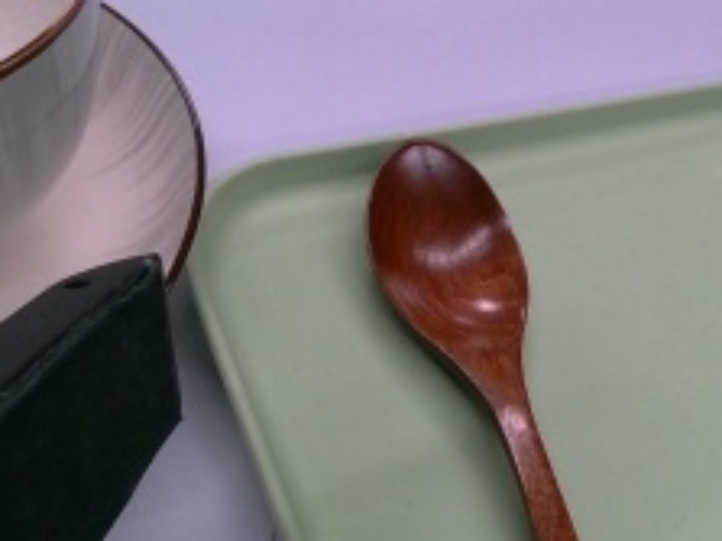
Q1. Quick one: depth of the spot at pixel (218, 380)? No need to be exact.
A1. 17 cm

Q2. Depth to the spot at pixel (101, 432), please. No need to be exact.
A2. 8 cm

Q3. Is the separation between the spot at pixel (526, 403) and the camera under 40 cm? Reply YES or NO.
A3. YES

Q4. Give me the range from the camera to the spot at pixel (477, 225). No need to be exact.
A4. 19 cm

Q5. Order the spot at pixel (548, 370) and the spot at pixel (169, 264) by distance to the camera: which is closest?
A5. the spot at pixel (169, 264)

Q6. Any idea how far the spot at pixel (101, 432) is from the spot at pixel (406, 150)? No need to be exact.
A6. 13 cm

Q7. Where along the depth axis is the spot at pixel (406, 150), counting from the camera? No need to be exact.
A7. 19 cm

